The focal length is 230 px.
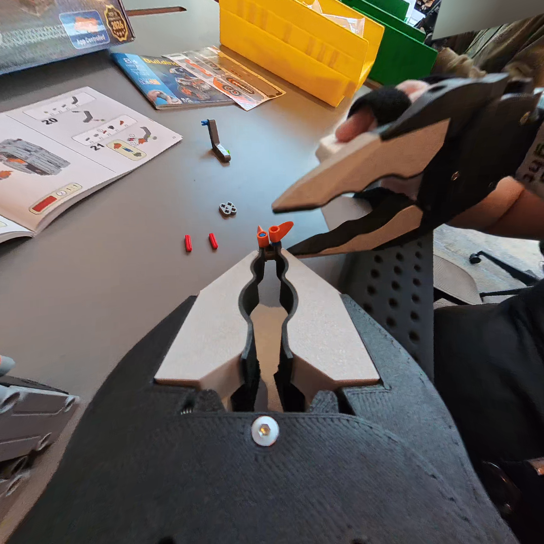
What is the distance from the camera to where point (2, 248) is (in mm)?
160

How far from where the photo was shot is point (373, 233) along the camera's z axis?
0.523ft

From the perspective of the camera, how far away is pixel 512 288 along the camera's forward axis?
1506mm

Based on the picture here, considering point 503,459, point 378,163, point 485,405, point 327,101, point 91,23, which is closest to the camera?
point 378,163

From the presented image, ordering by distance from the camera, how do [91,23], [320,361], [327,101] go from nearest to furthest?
1. [320,361]
2. [91,23]
3. [327,101]

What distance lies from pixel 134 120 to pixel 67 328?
0.242 metres

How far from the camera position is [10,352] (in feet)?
0.438

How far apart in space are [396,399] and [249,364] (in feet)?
0.142

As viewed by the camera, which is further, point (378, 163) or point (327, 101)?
point (327, 101)

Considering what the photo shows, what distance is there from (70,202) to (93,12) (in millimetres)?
261

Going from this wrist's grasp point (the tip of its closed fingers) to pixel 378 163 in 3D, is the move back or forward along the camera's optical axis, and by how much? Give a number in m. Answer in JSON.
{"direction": "back", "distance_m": 0.029}

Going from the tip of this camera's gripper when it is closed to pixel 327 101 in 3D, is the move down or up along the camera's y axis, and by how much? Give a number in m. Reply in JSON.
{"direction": "up", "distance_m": 0.322}

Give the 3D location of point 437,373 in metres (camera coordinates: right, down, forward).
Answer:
(0.174, 0.107, 0.241)

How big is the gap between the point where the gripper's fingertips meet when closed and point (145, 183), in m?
0.161

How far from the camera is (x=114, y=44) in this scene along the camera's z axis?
0.958 ft

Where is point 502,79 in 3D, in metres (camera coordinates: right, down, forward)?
(0.117, -0.098, 0.116)

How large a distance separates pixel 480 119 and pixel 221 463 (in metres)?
0.187

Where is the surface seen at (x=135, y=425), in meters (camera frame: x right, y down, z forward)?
(-0.033, 0.037, 0.055)

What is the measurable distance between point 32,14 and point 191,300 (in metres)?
0.352

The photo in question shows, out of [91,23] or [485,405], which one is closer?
[485,405]

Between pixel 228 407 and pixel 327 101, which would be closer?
pixel 228 407

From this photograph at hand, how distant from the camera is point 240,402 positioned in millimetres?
155

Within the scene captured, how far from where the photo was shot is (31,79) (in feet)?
0.819

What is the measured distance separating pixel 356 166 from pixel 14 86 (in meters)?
0.363

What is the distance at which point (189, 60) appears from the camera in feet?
1.231

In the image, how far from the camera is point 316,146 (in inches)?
14.22

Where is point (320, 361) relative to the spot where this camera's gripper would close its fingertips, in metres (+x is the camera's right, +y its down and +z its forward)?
(0.015, 0.041, -0.084)
